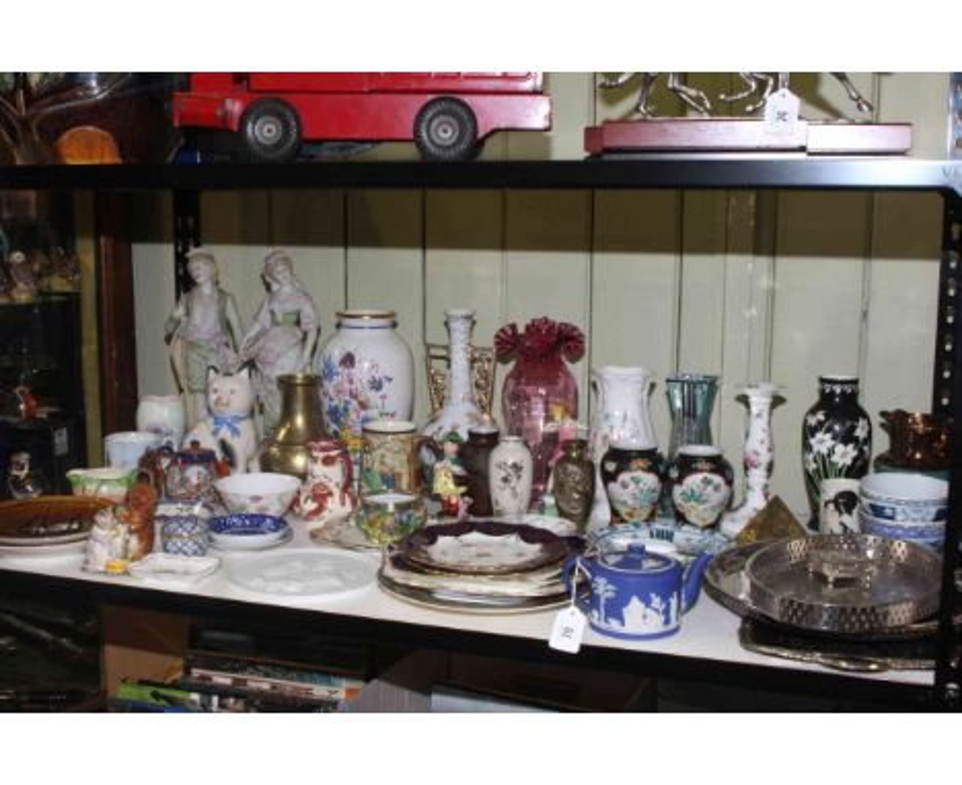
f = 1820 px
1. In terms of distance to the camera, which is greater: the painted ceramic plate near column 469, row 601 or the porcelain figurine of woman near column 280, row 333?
the porcelain figurine of woman
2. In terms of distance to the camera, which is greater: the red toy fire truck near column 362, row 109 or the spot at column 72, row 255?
the spot at column 72, row 255
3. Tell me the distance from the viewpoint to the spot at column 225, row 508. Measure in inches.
100.9 inches
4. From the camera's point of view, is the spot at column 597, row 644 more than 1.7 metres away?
yep
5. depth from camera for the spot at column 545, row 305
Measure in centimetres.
272.3 centimetres
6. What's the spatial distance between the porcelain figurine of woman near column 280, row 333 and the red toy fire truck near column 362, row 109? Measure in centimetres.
44.9 centimetres
